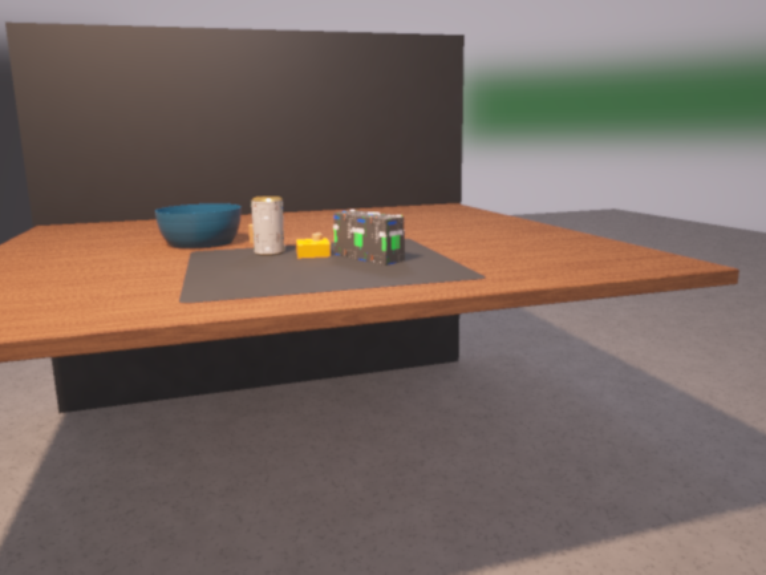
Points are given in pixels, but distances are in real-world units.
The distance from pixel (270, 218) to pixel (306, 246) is 99 millimetres.
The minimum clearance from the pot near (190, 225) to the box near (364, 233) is 275 millimetres.
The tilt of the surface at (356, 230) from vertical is 0 degrees.
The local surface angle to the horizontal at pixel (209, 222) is 84 degrees.
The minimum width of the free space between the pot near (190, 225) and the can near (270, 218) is 100 millimetres.
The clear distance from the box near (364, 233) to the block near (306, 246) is 12 millimetres.
